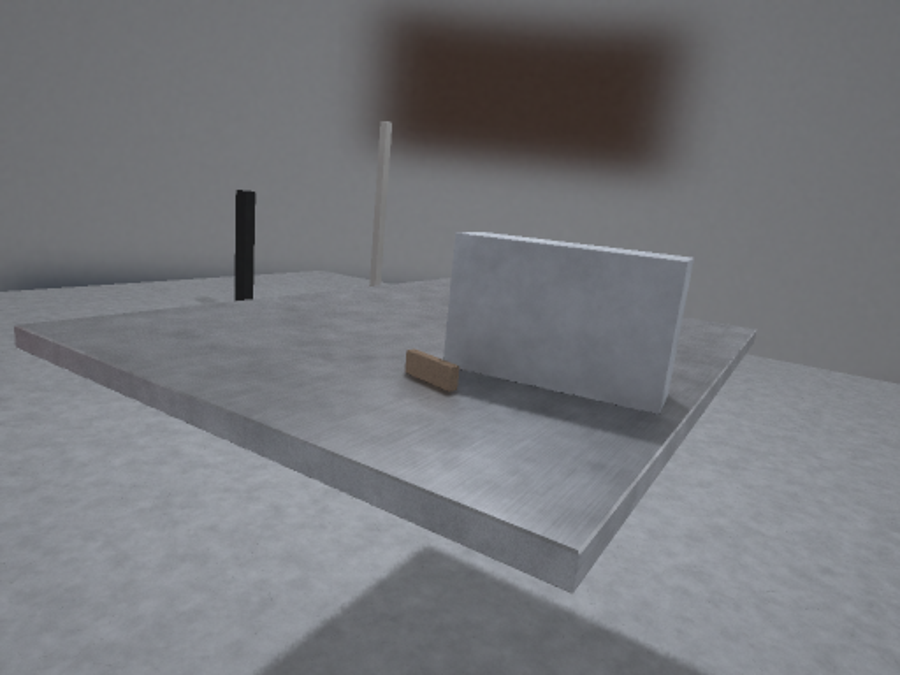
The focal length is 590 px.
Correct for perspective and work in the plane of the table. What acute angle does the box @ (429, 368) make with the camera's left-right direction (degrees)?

47

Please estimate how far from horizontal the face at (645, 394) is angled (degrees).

90

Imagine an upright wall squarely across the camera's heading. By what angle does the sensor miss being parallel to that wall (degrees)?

13

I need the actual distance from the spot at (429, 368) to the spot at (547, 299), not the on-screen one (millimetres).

151

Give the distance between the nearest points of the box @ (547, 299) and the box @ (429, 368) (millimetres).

50

